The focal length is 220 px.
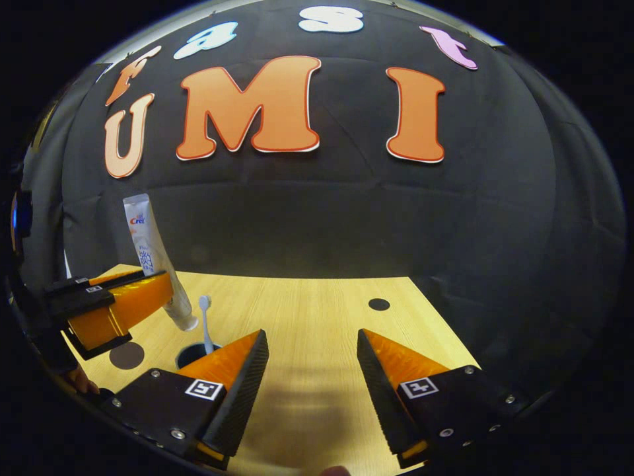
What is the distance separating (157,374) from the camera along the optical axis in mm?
55

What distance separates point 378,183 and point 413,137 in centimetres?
15.6

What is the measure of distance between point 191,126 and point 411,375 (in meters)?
0.600

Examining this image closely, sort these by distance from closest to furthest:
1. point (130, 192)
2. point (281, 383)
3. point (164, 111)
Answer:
point (281, 383), point (164, 111), point (130, 192)

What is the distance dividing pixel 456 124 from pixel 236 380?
25.25 inches

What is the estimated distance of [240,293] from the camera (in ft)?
1.580

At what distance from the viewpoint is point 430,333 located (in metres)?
0.322

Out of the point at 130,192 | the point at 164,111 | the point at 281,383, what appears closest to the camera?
the point at 281,383

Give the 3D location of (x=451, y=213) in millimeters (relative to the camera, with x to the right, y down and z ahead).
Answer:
(360, -75, 483)

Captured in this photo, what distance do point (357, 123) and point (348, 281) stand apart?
0.443 meters

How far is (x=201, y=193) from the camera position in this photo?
46.5cm

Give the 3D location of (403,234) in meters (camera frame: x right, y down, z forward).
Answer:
(0.223, -0.012, 0.517)

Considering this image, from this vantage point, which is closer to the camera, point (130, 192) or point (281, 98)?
point (281, 98)

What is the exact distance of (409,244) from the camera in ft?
1.731

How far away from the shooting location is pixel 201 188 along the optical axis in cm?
45.8

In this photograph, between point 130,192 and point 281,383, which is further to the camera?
point 130,192

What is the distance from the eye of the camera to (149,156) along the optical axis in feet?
1.316

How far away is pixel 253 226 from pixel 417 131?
47.6 cm

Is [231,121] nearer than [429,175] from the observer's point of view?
Yes

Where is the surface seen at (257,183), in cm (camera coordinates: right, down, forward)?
(-13.5, -14.3, 46.0)

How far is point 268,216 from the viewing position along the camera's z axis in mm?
498

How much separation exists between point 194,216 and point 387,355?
1.819 ft

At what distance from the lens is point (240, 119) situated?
0.382m
